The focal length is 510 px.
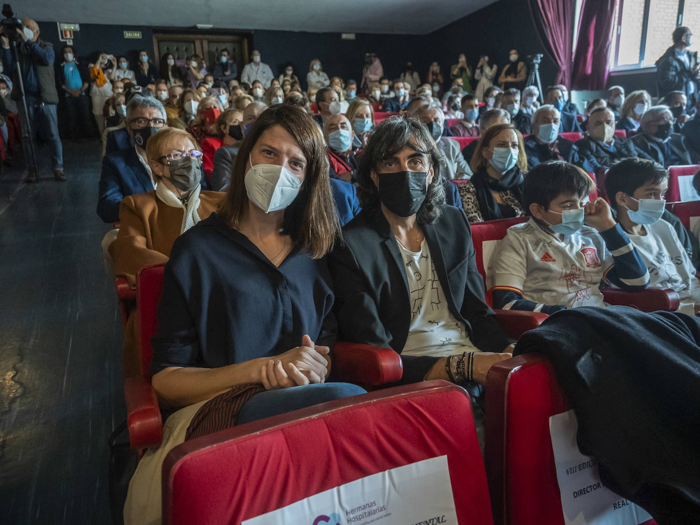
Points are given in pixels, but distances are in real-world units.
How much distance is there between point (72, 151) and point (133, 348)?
9.73m

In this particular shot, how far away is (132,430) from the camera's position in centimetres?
101

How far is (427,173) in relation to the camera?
63.1 inches

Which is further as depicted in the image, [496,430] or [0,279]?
[0,279]

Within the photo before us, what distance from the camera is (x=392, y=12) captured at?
12807mm

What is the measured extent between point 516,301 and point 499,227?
1.21 ft

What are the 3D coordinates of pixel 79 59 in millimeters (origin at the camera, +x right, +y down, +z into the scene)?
(-6775, -5089, 12778)

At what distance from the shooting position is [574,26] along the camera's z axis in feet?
31.4

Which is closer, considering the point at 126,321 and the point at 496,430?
the point at 496,430

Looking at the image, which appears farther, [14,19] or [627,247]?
[14,19]

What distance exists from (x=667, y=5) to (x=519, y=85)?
303 centimetres

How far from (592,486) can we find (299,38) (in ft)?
51.6

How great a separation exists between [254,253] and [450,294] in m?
0.62

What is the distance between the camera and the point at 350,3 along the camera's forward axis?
458 inches

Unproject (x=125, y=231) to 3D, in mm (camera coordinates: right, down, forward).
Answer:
(-870, -119, 1978)

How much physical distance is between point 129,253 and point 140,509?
109cm

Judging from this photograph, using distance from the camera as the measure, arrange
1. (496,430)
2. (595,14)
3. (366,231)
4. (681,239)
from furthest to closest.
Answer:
(595,14) > (681,239) > (366,231) > (496,430)

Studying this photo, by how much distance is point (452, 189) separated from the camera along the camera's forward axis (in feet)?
8.48

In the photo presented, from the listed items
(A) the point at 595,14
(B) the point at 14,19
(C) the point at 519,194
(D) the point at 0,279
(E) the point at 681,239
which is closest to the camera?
(E) the point at 681,239

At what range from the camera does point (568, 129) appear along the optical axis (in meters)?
6.11

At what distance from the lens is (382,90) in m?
11.7

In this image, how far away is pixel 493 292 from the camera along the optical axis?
1.83 meters

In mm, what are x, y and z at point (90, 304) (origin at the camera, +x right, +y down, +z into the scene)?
(-1624, 264, 3197)
